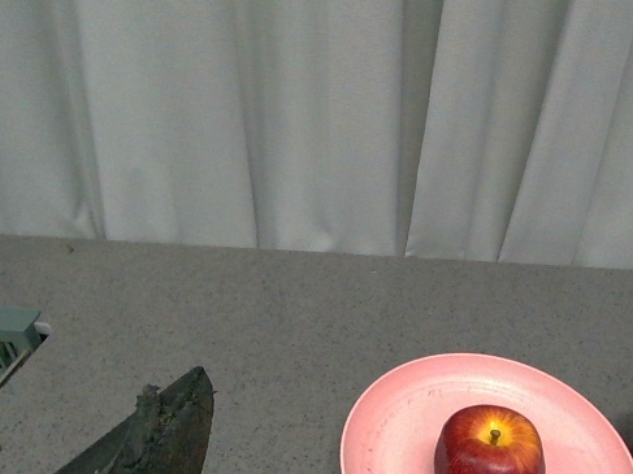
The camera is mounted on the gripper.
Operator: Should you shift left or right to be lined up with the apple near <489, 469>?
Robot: From what I can see, right.
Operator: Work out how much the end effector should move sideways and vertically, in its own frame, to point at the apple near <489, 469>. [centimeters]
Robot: Go 6.4 centimeters right and 20.3 centimeters down.
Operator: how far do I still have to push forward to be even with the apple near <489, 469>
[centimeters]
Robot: About 15.4 centimeters, forward only.
